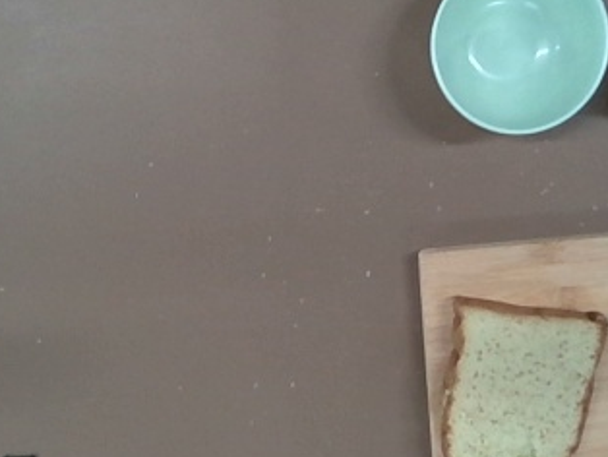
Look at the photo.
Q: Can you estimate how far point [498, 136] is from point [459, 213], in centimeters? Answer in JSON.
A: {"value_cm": 7}
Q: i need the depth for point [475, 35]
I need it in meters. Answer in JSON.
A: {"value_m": 0.53}
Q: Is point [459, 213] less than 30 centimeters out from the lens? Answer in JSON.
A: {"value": false}
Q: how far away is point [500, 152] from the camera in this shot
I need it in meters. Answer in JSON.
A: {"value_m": 0.56}
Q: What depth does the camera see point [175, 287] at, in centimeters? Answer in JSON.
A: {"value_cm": 59}
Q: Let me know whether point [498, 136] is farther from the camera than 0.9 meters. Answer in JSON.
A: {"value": false}
